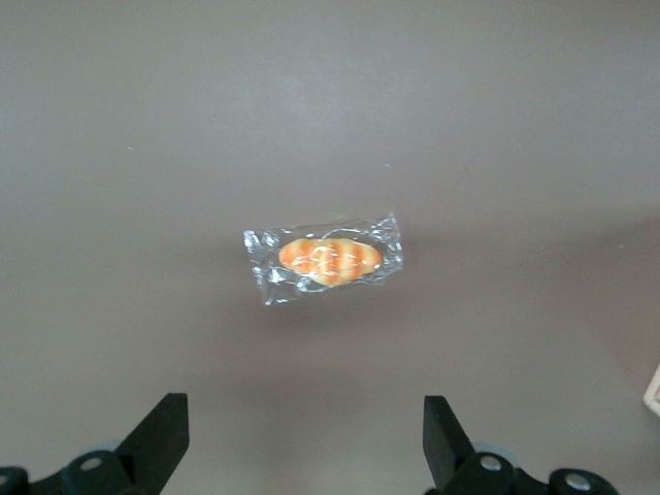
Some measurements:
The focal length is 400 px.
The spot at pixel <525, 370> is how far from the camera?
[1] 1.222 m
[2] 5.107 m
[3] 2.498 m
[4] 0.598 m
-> 4
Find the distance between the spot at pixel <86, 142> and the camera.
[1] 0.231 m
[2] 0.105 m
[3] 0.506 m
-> 3
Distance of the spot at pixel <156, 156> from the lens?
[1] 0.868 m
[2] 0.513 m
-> 2
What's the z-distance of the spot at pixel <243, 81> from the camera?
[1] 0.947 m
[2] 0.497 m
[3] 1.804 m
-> 2
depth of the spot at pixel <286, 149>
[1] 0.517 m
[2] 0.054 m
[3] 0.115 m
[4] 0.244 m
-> 1
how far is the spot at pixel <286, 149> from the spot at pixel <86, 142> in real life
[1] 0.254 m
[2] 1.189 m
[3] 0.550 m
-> 1
